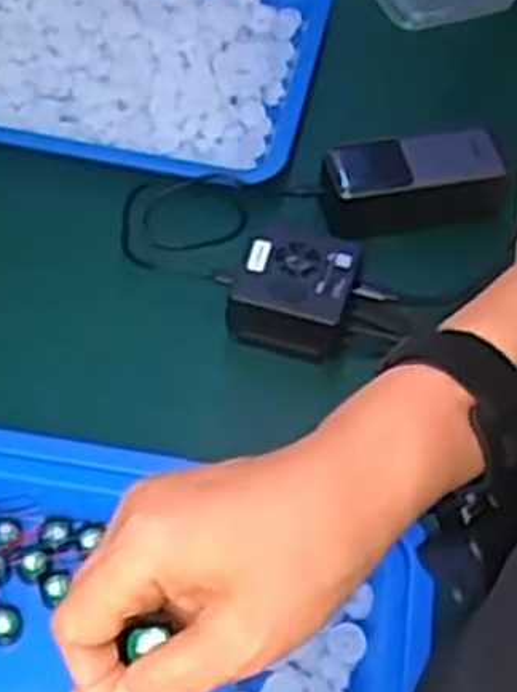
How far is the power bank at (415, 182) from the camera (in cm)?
77.1
